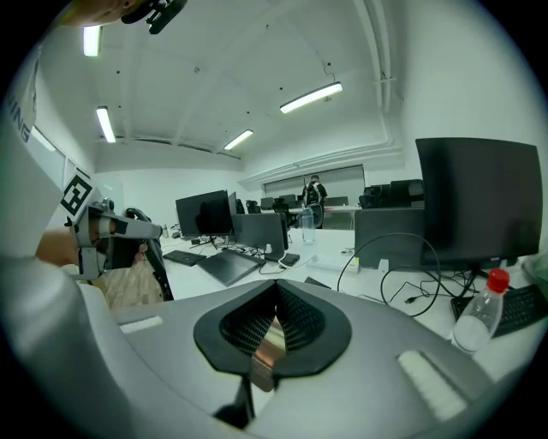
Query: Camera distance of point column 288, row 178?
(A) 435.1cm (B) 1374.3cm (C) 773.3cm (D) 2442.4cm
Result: A
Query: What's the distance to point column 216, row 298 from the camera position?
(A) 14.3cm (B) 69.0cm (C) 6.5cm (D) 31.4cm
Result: C
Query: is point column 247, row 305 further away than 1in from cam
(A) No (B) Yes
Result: B
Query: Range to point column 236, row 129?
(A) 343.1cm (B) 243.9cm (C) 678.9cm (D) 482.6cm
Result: A
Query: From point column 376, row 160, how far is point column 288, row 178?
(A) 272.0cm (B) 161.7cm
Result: A
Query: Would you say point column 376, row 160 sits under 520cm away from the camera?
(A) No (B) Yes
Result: B
